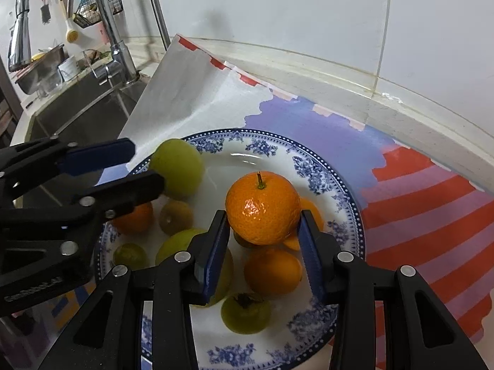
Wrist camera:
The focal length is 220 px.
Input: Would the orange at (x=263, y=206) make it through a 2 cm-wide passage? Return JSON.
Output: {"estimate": false}
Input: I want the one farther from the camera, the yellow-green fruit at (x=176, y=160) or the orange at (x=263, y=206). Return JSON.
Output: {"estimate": "yellow-green fruit"}
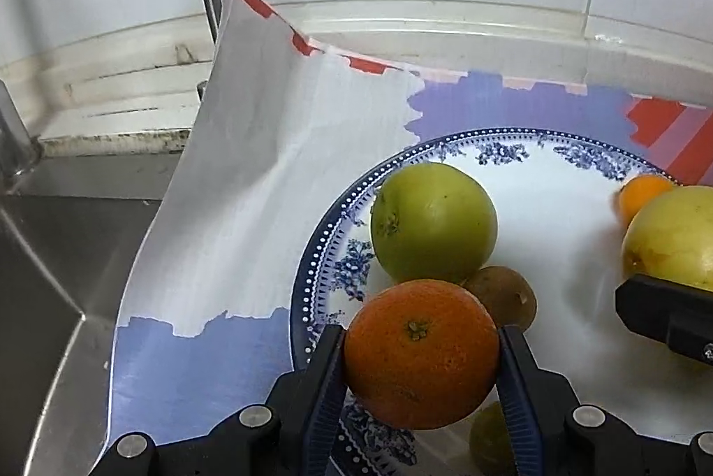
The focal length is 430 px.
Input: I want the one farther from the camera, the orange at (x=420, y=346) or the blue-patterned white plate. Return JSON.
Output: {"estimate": "blue-patterned white plate"}
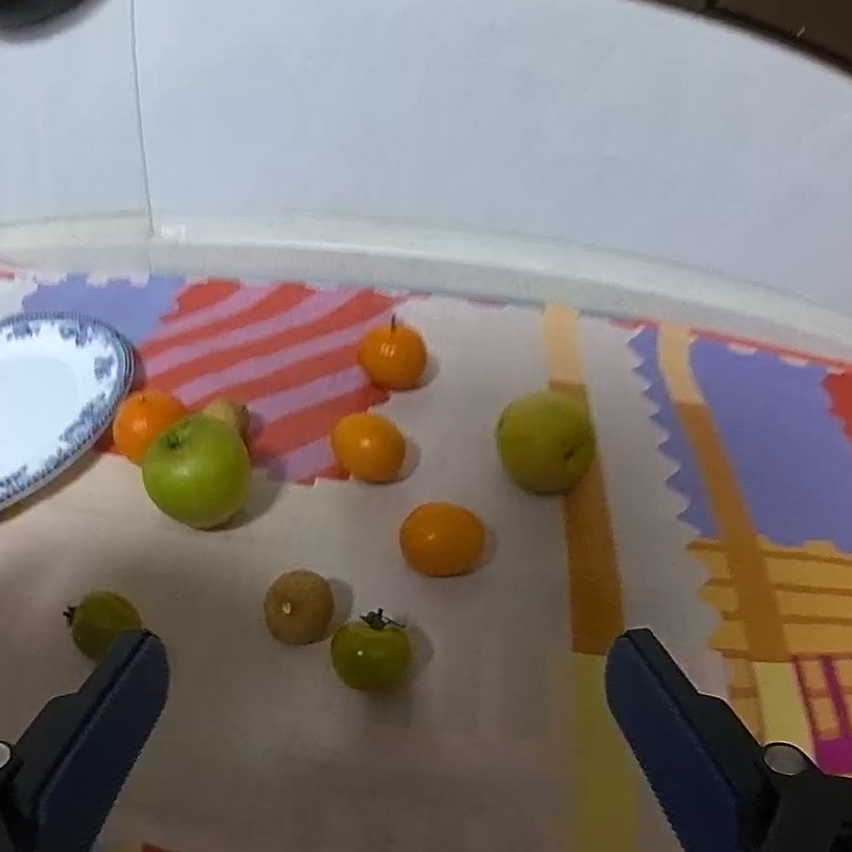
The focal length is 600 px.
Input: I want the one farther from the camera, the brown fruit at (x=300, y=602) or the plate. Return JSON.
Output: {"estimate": "plate"}
